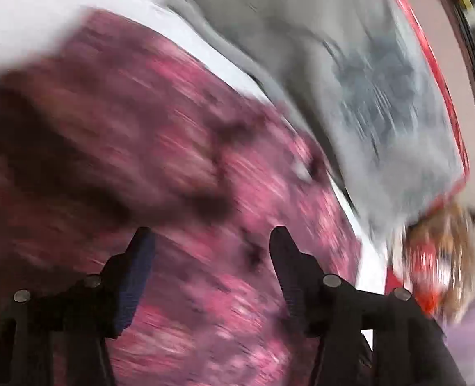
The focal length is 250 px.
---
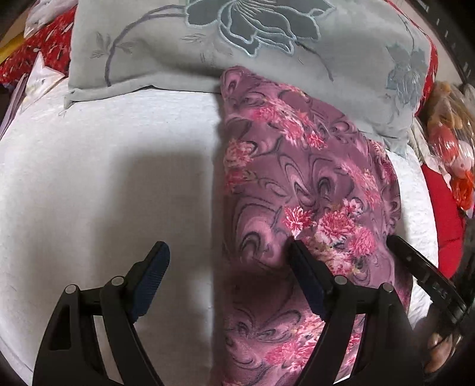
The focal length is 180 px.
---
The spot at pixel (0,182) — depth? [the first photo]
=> 8.7 centimetres from the camera.
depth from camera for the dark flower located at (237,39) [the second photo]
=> The dark flower located at (237,39) sits about 14.8 centimetres away.
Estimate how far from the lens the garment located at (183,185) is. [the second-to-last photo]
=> It's 17.0 centimetres away.
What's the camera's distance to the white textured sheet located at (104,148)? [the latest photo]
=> Around 15.7 centimetres.
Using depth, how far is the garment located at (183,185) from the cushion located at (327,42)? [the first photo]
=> My estimate is 24.0 centimetres.
